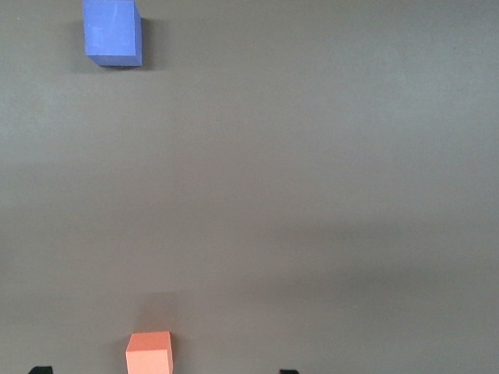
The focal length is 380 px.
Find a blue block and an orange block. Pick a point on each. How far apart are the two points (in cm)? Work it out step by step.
Blue block: pixel (111, 20), depth ≈ 43.6 cm
Orange block: pixel (149, 349), depth ≈ 54.7 cm
Gap across the image ≈ 41.3 cm
Depth gap = 54.7 - 43.6 = 11.1 cm
Total distance = √(gap across the image² + depth gap²) = √(41.3² + 11.1²) = 42.8 cm
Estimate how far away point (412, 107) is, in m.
0.523
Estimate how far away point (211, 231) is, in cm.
56.1
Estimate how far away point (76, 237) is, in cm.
56.2
